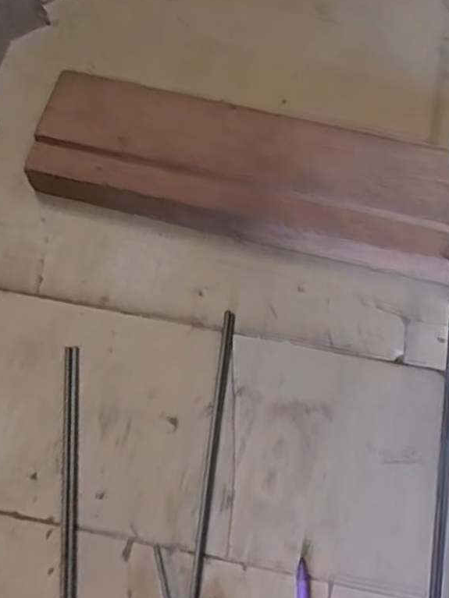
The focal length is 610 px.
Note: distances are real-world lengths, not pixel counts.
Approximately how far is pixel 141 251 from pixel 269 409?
0.187 meters

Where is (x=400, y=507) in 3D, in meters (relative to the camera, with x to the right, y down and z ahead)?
(0.139, 0.165, 0.493)

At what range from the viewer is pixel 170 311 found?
1.800ft

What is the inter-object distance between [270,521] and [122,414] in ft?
0.481

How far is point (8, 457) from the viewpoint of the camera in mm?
499

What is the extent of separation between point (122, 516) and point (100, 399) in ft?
0.308

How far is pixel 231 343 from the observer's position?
0.536 metres

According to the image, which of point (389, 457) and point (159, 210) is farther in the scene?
point (159, 210)

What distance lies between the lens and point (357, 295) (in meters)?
0.558

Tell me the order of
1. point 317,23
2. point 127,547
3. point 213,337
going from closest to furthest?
1. point 127,547
2. point 213,337
3. point 317,23

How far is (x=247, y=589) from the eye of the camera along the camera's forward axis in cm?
47.0

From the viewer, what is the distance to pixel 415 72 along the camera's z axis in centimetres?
66.1

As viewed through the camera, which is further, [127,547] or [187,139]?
[187,139]

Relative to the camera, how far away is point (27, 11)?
68.2 centimetres

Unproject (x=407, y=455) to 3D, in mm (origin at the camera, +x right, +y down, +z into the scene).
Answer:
(149, 127, 504)

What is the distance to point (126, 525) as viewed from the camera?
482mm

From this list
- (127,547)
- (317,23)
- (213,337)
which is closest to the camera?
(127,547)

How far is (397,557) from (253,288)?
24.7cm

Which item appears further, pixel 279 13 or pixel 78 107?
pixel 279 13

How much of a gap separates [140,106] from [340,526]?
41.3 cm

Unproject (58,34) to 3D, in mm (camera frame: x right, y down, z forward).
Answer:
(-182, -292, 667)

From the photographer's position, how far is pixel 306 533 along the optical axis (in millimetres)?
488

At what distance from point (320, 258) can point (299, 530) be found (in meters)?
0.236
